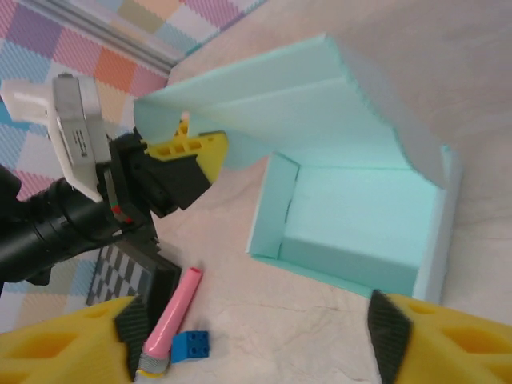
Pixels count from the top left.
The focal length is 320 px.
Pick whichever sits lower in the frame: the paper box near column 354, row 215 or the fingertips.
The fingertips
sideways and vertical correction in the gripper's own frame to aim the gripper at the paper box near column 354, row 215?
Right 8.6 centimetres; down 6.5 centimetres
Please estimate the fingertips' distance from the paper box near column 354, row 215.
Approx. 19.9 centimetres
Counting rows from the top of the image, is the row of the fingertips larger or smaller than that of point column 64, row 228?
Larger
